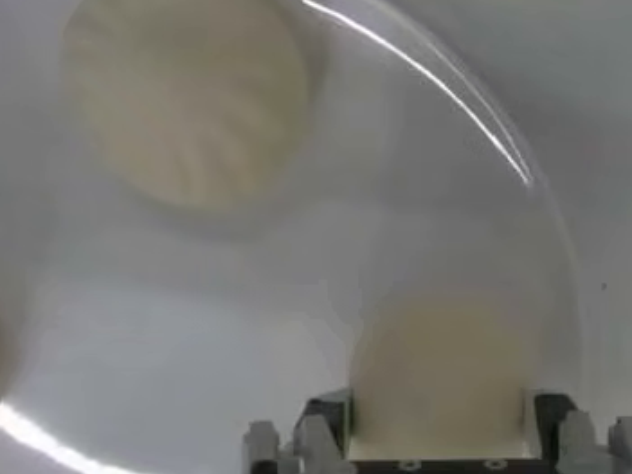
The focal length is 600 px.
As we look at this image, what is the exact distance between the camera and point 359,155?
237mm

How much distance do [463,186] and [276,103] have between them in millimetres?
80

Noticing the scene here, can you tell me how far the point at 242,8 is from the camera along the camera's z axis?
0.22 m

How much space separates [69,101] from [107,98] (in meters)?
0.02

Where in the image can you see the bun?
[440, 355]

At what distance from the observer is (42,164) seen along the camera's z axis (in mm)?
237

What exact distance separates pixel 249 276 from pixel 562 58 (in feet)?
0.53

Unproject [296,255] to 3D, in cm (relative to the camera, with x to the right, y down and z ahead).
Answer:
(-0.7, 0.7, 23.7)

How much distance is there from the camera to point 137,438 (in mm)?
236

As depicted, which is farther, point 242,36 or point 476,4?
point 476,4

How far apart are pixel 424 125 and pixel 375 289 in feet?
0.22

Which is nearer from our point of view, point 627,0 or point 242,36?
point 242,36

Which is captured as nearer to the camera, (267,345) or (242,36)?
(242,36)

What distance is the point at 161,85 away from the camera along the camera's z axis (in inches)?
8.59

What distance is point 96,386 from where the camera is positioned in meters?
0.24

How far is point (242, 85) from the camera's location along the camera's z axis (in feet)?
0.71

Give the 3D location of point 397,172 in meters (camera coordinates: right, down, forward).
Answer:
(0.033, -0.026, 0.237)

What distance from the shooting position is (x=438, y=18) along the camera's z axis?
244 millimetres
